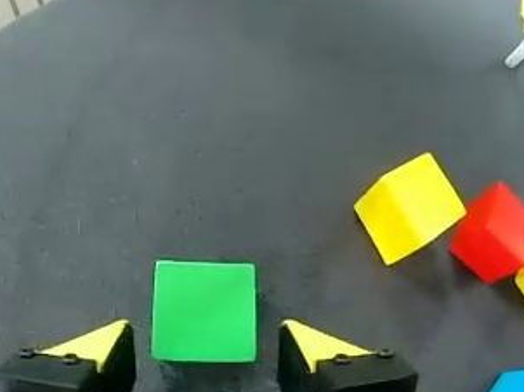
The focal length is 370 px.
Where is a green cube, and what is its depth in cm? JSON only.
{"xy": [205, 306], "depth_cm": 10.1}
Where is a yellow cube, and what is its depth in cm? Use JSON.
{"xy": [410, 207], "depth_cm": 12.0}
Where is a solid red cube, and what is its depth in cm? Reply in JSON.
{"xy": [495, 236], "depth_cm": 12.1}
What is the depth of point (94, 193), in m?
0.145
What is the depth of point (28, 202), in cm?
14.1
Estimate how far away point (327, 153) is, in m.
0.162
